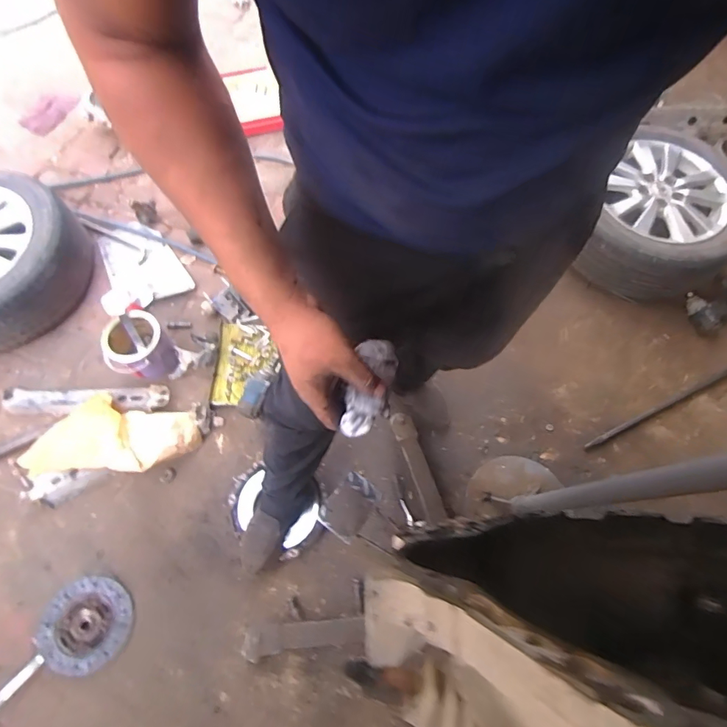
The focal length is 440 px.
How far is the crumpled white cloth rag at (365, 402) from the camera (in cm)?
46.7
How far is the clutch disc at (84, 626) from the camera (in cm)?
99.6
